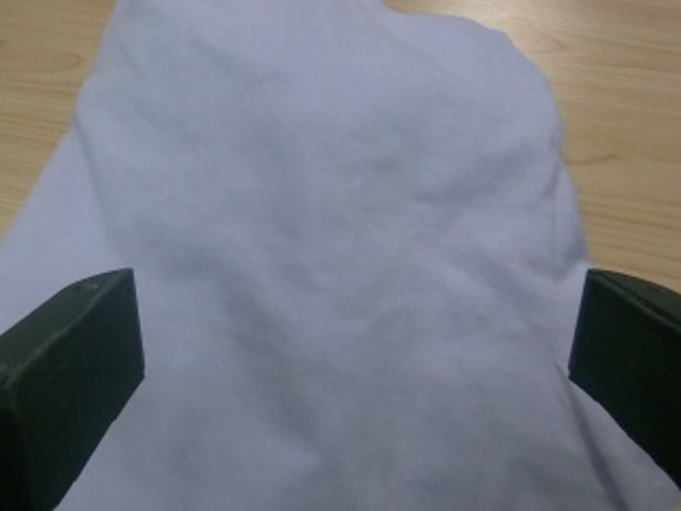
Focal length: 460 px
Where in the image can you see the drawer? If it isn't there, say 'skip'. skip
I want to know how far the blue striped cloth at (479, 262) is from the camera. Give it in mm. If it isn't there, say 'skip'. skip
